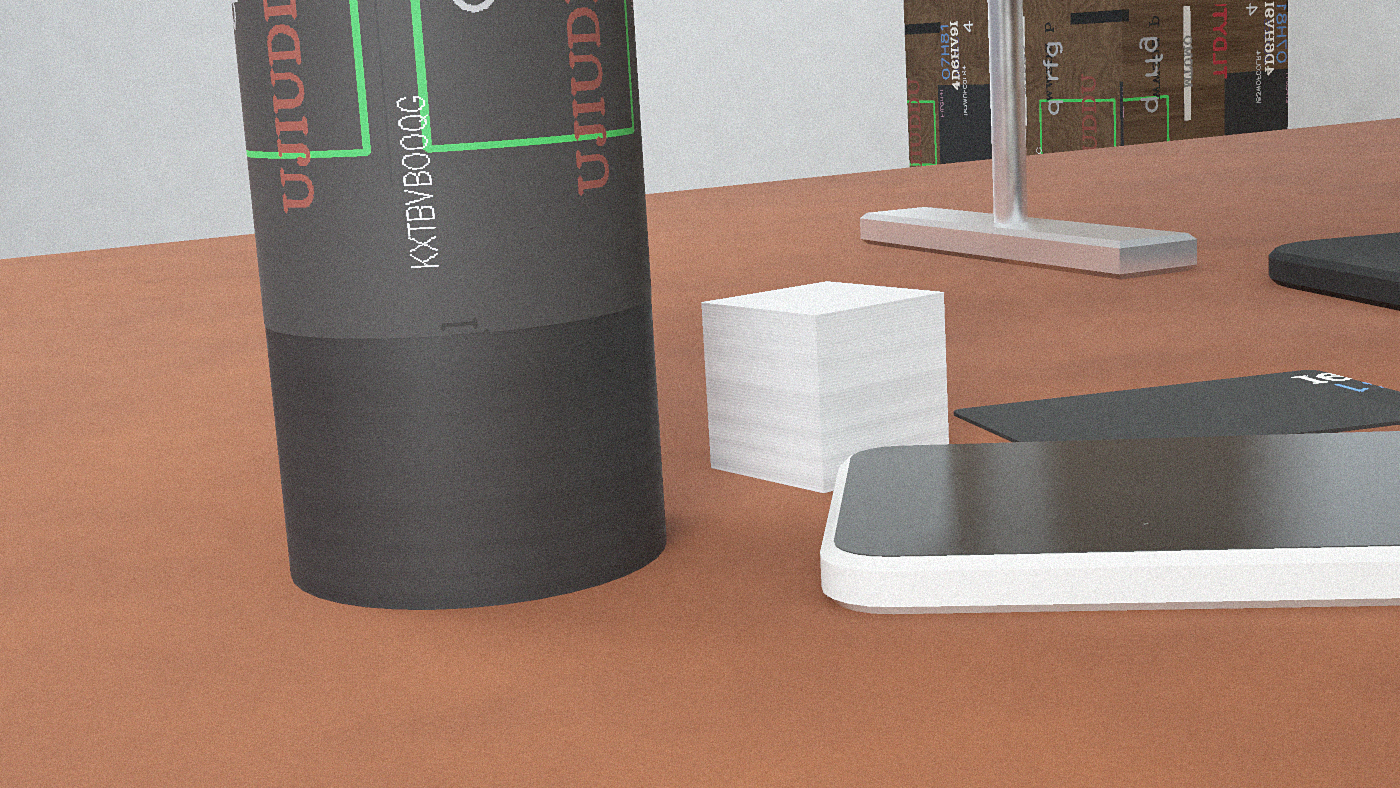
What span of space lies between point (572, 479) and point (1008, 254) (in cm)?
37.6

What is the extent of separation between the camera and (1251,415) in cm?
35.9

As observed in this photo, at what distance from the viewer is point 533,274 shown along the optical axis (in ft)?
0.854

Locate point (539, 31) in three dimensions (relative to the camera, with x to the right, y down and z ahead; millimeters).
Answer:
(-22, -51, 256)

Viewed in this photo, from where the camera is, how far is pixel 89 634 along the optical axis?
0.264 metres

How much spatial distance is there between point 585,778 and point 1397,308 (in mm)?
345

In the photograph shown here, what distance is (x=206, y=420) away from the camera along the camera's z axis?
42.3cm

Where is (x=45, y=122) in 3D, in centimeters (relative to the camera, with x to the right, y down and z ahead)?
(-114.3, -47.4, 320.1)

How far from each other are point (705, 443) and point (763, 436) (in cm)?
3.7

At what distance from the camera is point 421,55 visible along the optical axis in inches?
9.88

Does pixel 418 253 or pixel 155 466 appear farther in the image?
pixel 155 466

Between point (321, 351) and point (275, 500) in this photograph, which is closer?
point (321, 351)

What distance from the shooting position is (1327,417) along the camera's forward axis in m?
0.354

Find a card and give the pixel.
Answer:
(1198, 410)

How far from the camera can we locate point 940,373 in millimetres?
336

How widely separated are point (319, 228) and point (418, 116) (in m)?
0.022

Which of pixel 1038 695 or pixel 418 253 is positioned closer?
pixel 1038 695

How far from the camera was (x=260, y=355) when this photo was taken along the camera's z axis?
0.517 m
